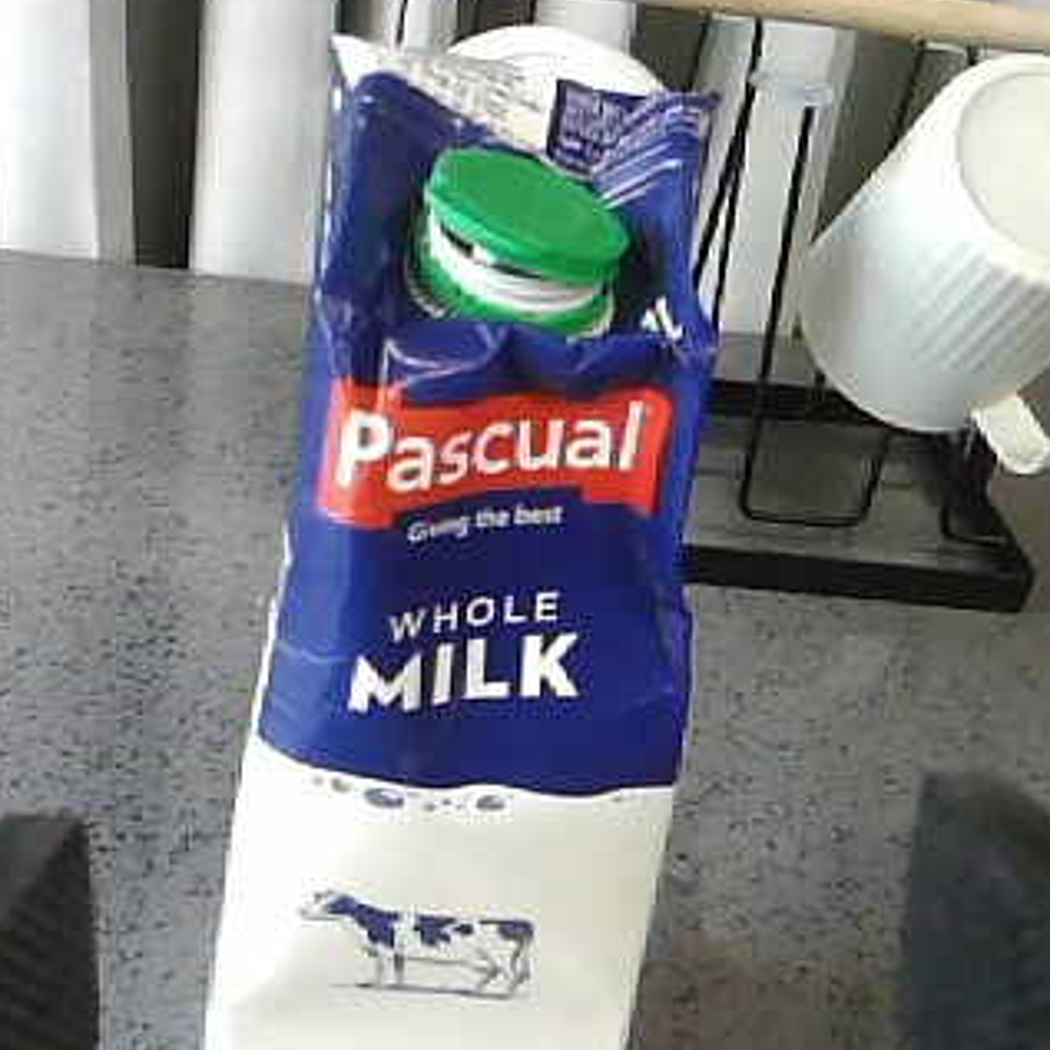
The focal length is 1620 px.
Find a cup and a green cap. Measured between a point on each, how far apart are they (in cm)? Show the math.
Cup: pixel (1008, 230), depth ≈ 43.6 cm
Green cap: pixel (508, 203), depth ≈ 22.8 cm
Offset in the image plane ≈ 13.3 cm
Depth offset = 43.6 - 22.8 = 20.8 cm
Distance = sqrt(offset in the image plane^2 + depth offset^2) = sqrt(13.3^2 + 20.8^2) = 24.7 cm
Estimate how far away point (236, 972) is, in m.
0.27
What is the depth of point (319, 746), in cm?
24.3
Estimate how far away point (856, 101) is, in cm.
67.4
